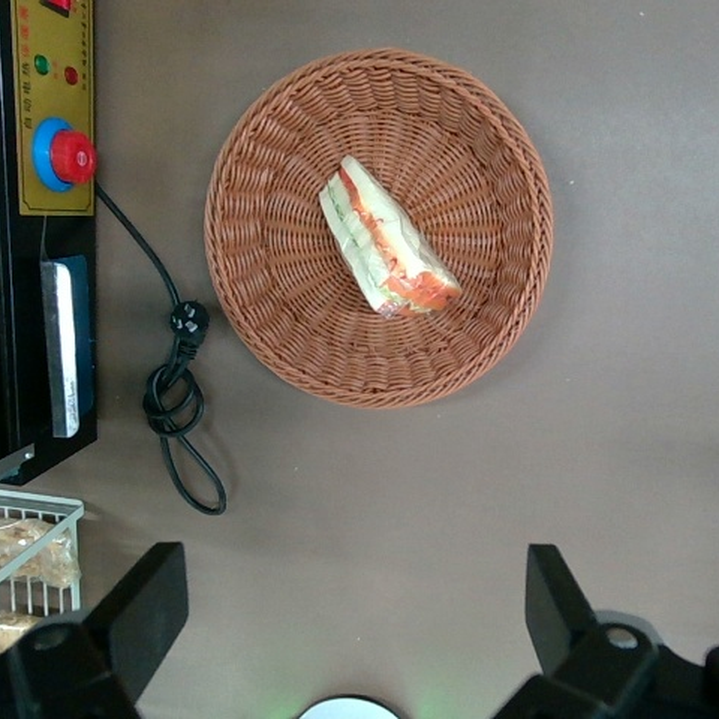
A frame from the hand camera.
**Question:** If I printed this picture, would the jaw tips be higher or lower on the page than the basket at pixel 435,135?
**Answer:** lower

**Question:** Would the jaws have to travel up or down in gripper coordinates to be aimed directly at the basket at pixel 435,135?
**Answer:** up

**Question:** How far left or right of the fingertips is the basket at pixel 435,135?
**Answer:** right by 4.1 cm

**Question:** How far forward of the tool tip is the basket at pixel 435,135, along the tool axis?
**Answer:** 36.9 cm

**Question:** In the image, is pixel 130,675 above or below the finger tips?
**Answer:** below

